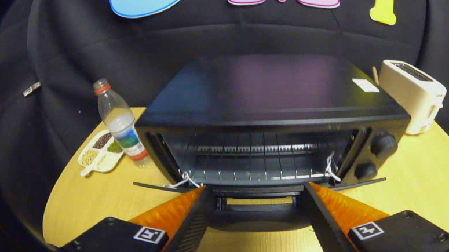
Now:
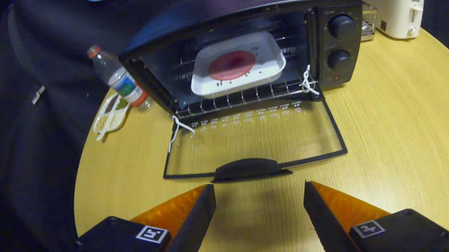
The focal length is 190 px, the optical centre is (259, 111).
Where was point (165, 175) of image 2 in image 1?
hidden
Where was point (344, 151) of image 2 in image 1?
hidden
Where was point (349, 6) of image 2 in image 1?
[397, 126]
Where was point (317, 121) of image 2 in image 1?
hidden
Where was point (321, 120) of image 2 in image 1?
hidden
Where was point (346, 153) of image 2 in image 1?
hidden
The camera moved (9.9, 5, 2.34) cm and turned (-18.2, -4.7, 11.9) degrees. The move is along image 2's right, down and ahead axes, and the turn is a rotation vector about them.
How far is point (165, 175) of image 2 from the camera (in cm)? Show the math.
Match in image 1: hidden, so can't triangulate
Depth ~ 25.2 cm
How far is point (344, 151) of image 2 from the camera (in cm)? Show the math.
Match in image 1: hidden, so can't triangulate
Depth ~ 22.9 cm
